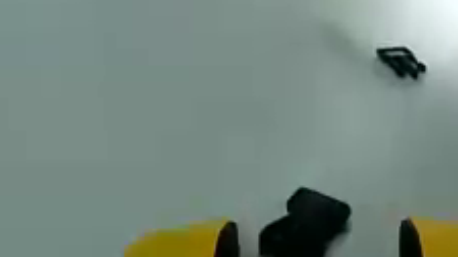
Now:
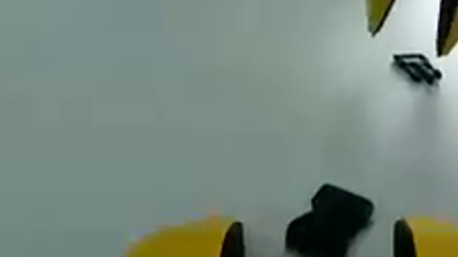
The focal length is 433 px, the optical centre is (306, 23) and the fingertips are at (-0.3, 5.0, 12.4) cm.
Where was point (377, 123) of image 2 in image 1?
[362, 120]
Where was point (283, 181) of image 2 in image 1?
[269, 183]
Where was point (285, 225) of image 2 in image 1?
[259, 231]
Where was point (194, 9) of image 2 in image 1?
[176, 8]
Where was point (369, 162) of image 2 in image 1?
[354, 160]
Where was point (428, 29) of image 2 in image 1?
[412, 22]
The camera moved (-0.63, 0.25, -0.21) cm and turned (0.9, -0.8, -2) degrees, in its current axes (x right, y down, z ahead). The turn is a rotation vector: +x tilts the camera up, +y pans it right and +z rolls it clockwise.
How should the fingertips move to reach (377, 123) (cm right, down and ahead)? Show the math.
In image 1: (362, 120)
Lens distortion: too large to triangulate
Estimated depth ≈ 19.5 cm
Right of the camera = (x − centre x) × depth ÷ focal length = (377 − 306) × 19.5 ÷ 433 = 3.2 cm
Down from the camera = (y − centre y) × depth ÷ focal length = (123 − 23) × 19.5 ÷ 433 = 4.5 cm
Offset = (right, down, depth) − fingertips = (3.2, 4.5, 19.5) − (-0.3, 5.0, 12.4) = (3.5, -0.5, 7.1) cm
Between the fingers? no
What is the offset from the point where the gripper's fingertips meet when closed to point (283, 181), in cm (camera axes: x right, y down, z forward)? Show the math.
In image 1: (269, 183)
Lens distortion: too large to triangulate
Estimated depth ≈ 15.2 cm
Right of the camera ≈ -0.8 cm
Down from the camera ≈ 5.8 cm
Offset = (right, down, depth) − fingertips = (-0.8, 5.8, 15.2) − (-0.3, 5.0, 12.4) = (-0.5, 0.8, 2.8) cm
Between the fingers? no
